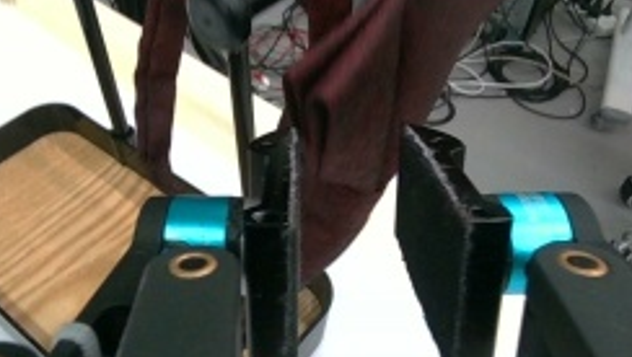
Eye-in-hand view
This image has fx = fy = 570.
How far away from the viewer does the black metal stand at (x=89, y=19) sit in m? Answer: About 0.233 m
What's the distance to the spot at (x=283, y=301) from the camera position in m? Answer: About 0.078 m
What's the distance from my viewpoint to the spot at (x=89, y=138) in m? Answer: About 0.311 m
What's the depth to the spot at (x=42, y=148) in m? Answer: About 0.308 m
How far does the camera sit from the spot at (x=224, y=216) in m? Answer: About 0.077 m
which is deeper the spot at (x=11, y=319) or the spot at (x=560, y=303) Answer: The spot at (x=11, y=319)
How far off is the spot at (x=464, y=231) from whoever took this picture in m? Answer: About 0.074 m
